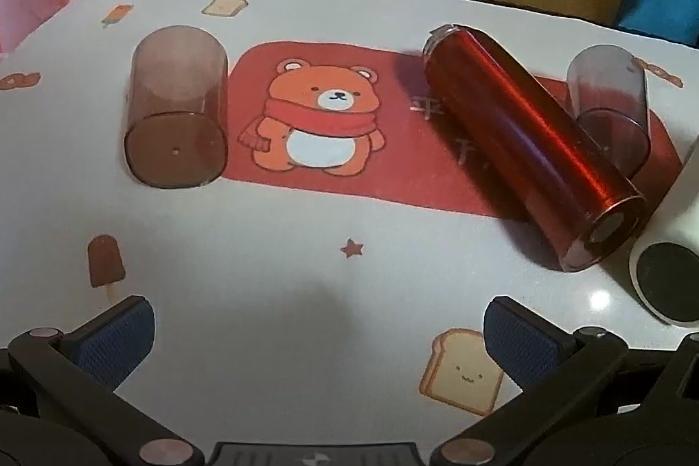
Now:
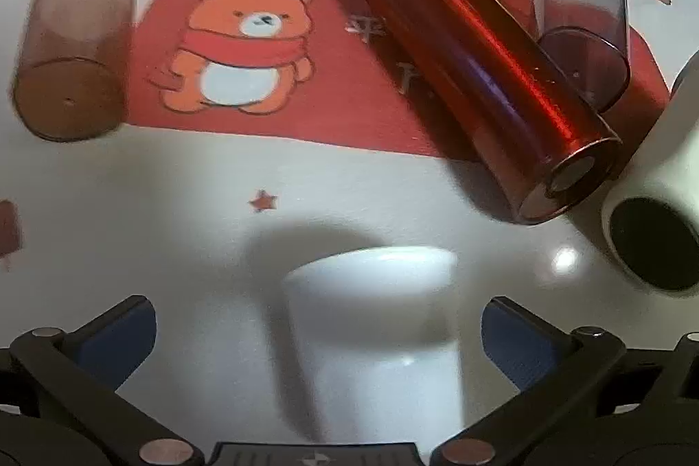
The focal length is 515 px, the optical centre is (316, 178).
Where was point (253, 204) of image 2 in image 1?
[343, 250]
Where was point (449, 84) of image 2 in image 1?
[504, 155]
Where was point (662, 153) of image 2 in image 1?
[679, 207]
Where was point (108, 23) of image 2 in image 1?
[208, 85]
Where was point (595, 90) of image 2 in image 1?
[622, 161]
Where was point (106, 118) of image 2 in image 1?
[206, 170]
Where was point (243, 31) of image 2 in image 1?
[320, 104]
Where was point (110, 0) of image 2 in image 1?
[209, 64]
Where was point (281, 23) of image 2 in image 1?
[354, 99]
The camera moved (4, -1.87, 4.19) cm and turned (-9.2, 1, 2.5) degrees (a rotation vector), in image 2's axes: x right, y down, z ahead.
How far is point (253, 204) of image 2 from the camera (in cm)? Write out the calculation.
Match in image 1: (343, 250)
Lens distortion: small
With the camera's turn undone = (343, 250) rotated by (9.2, -1, -2.5) degrees = (335, 166)
Shift in x = 335 − 253 = 82 px
Pixels from centre = 335 − 316 = 19 px
Depth = (focal length × move right − pixels from centre × move ahead) ÷ shift = (515 × 4 − 19 × 4.19) ÷ 82 = (2060 − 79.61) ÷ 82 = 1980.39 ÷ 82 = 24.2 cm
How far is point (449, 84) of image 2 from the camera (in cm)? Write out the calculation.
Match in image 1: (504, 155)
Lens distortion: too large to triangulate
Depth by eye ≈ 25.5 cm
